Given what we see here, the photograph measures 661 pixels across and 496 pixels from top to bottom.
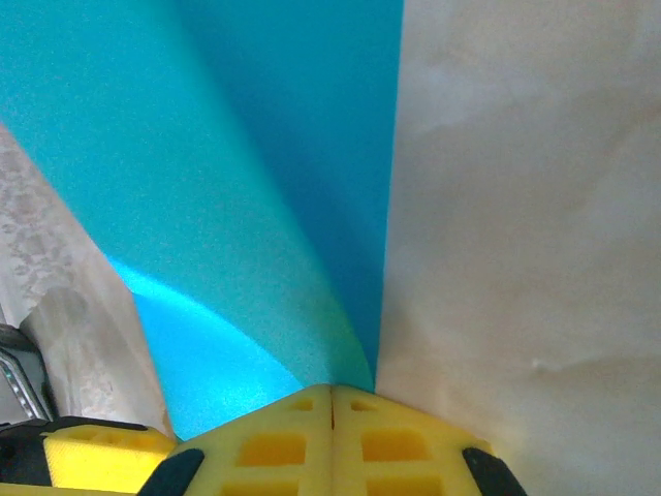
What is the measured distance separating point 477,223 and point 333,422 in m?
0.043

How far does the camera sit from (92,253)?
0.194m

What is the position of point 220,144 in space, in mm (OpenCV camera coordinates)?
(-25, -25, 93)

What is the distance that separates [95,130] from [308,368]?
9.9cm

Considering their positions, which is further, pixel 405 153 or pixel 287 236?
pixel 287 236

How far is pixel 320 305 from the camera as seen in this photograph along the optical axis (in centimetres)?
8.7

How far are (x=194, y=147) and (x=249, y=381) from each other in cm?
6.6

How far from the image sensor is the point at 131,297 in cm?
17.1

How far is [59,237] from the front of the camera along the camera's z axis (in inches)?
8.99

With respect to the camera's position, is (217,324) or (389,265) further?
(217,324)

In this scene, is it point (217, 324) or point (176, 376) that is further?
point (176, 376)

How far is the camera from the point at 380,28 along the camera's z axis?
0.062 metres

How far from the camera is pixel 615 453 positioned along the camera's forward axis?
0.056 metres

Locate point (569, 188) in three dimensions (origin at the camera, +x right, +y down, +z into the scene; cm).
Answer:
(3.1, -0.8, 5.2)

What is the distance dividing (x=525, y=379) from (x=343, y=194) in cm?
4.3

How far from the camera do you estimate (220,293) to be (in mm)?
112

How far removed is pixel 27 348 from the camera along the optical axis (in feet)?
1.198
